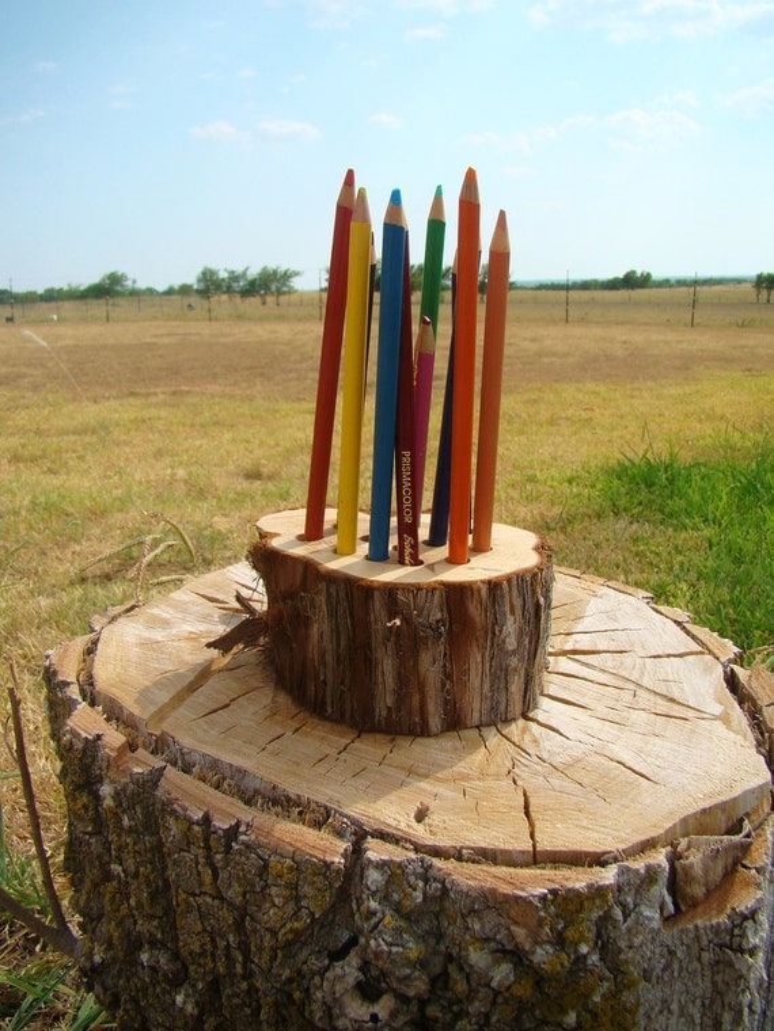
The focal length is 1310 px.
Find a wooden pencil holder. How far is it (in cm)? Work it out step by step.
Location: (405, 630)
Edges: (266, 611), (546, 649)
Size in pixels = √((546 − 266)² + (649 − 611)²) = 283 px
Physical size ≈ 11.1 cm
Depth = focal length × physical size ÷ size in pixels = 1310 × 11.1 ÷ 283 = 51.4 cm
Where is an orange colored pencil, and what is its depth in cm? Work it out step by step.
Location: (465, 366)
Edges: (459, 565), (470, 168)
Size in pixels = √((470 − 459)² + (565 − 168)²) = 397 px
Physical size ≈ 15.3 cm
Depth = focal length × physical size ÷ size in pixels = 1310 × 15.3 ÷ 397 = 50.5 cm
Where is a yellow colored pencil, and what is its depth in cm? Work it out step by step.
Location: (355, 375)
Edges: (346, 554), (360, 187)
Size in pixels = √((360 − 346)² + (554 − 187)²) = 367 px
Physical size ≈ 14.3 cm
Depth = focal length × physical size ÷ size in pixels = 1310 × 14.3 ÷ 367 = 51.0 cm
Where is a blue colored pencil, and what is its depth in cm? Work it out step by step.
Location: (387, 377)
Edges: (376, 559), (395, 190)
Size in pixels = √((395 − 376)² + (559 − 190)²) = 369 px
Physical size ≈ 14.1 cm
Depth = focal length × physical size ÷ size in pixels = 1310 × 14.1 ÷ 369 = 50.1 cm
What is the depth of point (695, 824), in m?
0.472
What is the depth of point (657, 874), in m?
0.450
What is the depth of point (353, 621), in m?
0.507
